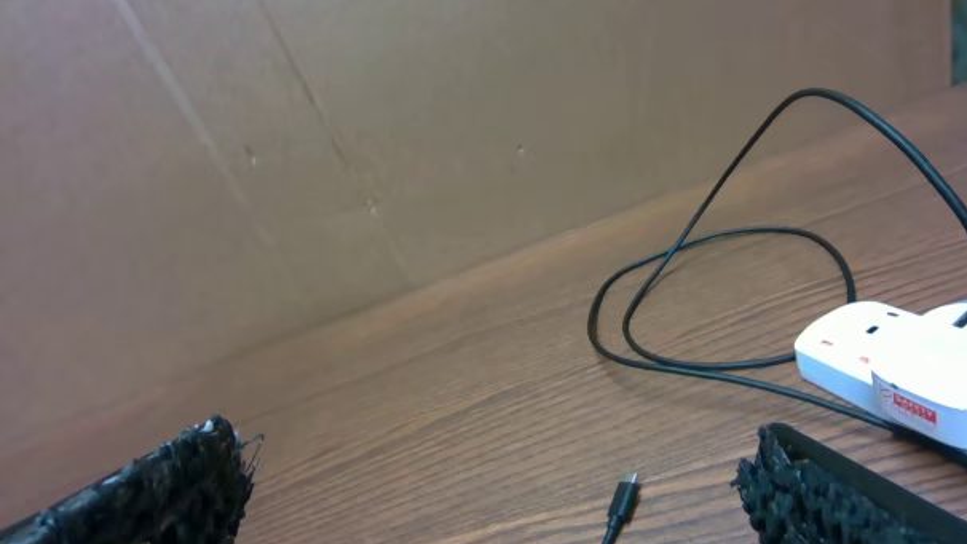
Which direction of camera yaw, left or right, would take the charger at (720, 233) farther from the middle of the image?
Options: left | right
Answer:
left
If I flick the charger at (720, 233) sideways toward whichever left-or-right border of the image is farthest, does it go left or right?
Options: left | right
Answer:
left
